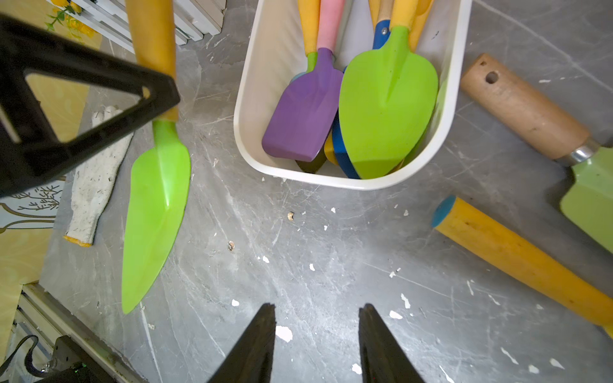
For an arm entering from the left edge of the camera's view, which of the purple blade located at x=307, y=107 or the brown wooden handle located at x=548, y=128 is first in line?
the purple blade
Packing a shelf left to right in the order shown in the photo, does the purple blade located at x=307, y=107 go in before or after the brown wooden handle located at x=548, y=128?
before
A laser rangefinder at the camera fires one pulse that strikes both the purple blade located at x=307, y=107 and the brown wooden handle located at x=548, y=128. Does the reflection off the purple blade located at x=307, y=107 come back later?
yes
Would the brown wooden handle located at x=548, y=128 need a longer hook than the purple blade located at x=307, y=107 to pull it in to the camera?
no
